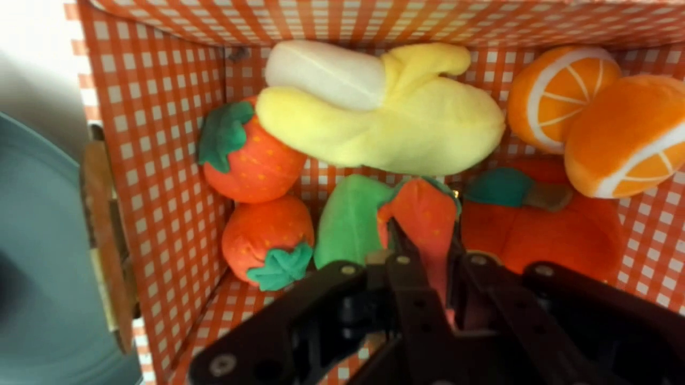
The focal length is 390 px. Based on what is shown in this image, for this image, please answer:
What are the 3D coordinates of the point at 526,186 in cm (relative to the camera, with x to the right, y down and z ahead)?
(9.2, -0.4, 19.9)

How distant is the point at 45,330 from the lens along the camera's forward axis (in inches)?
11.24

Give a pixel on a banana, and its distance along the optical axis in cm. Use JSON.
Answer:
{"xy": [386, 117], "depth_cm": 17.7}

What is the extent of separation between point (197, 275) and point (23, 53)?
6.13 inches

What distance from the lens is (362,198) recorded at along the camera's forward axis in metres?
0.21

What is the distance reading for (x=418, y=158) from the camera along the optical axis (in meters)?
0.19

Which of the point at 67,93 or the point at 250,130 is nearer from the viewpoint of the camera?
the point at 250,130

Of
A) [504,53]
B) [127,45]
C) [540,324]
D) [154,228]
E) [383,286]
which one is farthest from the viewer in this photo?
[504,53]

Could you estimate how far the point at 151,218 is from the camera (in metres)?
0.17

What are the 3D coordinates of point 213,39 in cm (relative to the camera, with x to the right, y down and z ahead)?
(-6.0, -7.2, 18.2)

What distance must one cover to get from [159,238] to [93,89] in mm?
70

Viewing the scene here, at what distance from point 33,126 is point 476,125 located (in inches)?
9.87

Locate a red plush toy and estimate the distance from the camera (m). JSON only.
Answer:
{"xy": [423, 212], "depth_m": 0.162}

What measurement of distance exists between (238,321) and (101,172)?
0.11 metres

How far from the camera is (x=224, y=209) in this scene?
23.4 cm

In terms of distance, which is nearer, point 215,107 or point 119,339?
point 119,339

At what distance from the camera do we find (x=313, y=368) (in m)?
0.10

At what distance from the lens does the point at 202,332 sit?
0.21 m

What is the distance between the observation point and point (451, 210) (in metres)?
0.17

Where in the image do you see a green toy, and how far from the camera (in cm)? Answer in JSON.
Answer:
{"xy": [350, 220], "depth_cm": 20.7}
